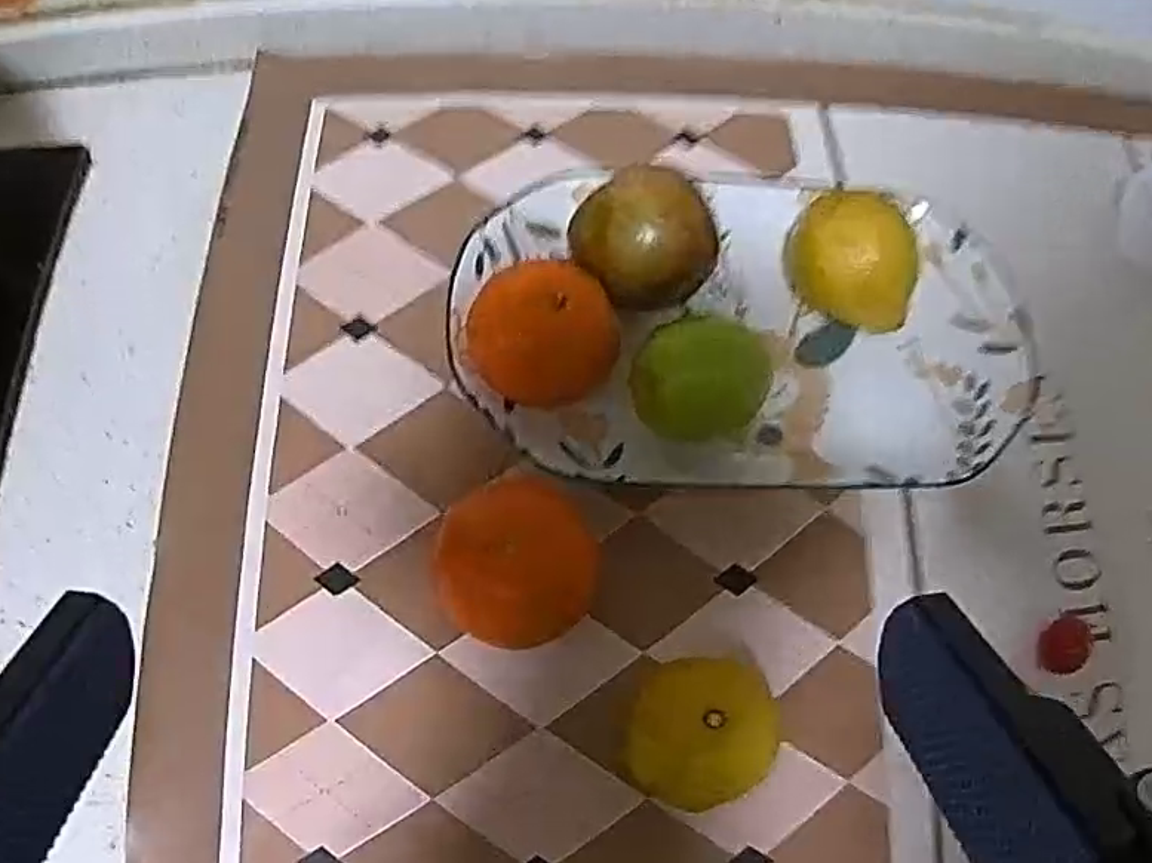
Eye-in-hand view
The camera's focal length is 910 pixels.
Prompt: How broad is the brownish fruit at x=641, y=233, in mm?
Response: 61 millimeters

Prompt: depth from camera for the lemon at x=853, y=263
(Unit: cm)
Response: 37.8 centimeters

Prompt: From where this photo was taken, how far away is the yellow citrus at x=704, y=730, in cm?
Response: 28.6 centimeters

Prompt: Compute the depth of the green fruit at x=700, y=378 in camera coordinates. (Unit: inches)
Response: 13.9 inches

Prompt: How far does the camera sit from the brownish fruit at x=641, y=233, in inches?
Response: 15.0 inches

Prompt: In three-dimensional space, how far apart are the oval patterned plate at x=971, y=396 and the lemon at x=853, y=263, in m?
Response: 0.095 meters

